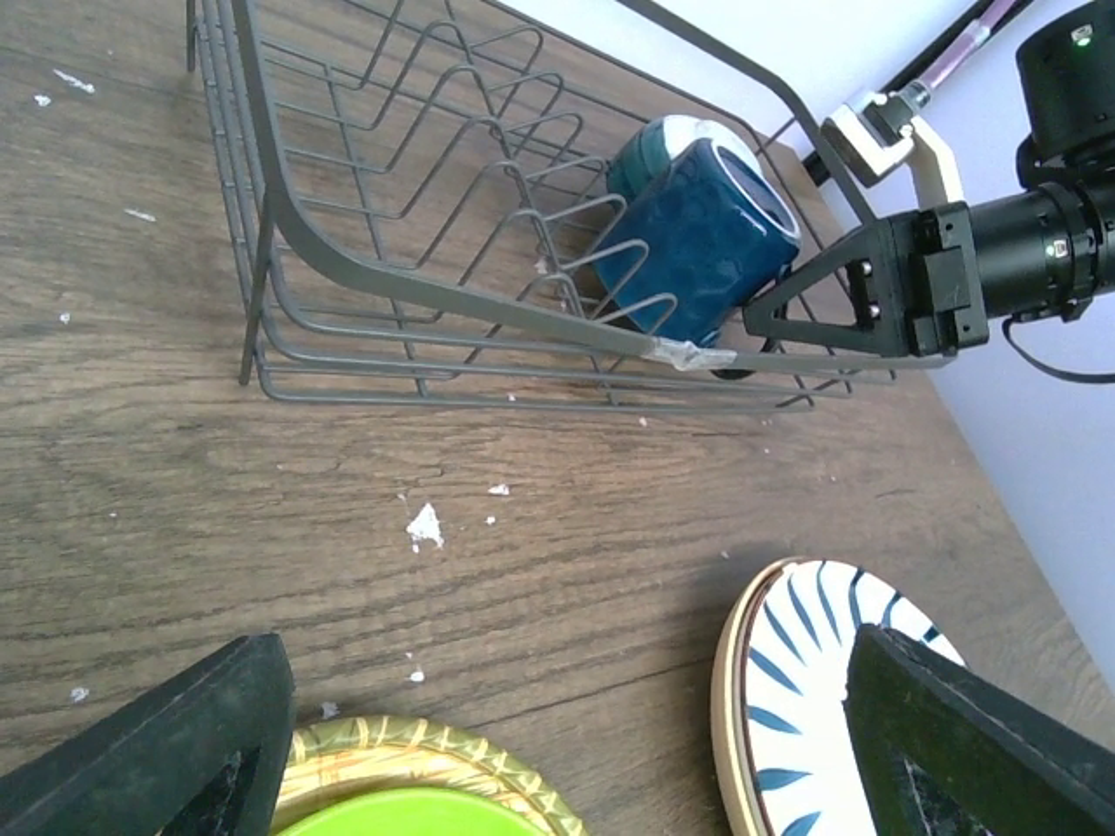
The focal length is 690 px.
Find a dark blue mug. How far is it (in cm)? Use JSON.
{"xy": [722, 235], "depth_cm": 34.5}
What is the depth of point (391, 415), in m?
0.291
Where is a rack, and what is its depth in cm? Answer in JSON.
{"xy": [415, 148], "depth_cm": 39.4}
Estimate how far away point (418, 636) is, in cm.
24.9
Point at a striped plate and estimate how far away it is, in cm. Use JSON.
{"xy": [788, 774], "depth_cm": 28.5}
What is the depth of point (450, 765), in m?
0.210
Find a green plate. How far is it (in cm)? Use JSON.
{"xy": [420, 810], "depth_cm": 19.5}
